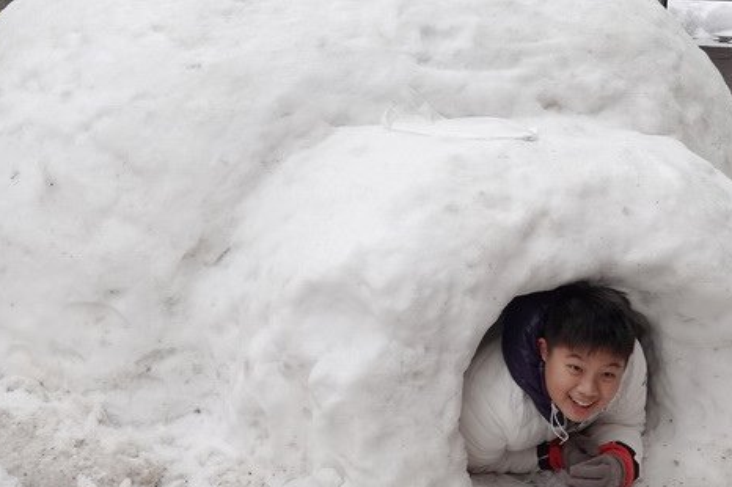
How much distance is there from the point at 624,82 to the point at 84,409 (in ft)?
5.10

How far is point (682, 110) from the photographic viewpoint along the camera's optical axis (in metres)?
3.16

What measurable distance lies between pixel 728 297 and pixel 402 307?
753mm

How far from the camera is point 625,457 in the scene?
107 inches

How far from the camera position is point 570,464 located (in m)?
2.76

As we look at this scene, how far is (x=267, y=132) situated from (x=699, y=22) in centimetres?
825

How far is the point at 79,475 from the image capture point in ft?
8.59

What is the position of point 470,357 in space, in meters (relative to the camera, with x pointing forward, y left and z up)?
(2.55, -0.22, -0.24)

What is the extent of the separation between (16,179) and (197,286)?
0.54 metres

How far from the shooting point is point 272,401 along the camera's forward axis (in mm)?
2606

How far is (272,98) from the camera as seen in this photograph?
280 centimetres

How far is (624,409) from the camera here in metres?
2.79

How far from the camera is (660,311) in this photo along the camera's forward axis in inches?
109

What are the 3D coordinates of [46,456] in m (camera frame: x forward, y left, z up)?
(2.64, 0.71, -0.47)

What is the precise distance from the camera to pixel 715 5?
10.5 m

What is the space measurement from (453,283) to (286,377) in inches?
16.5

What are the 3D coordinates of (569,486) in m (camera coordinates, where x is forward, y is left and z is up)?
(2.69, -0.44, -0.53)
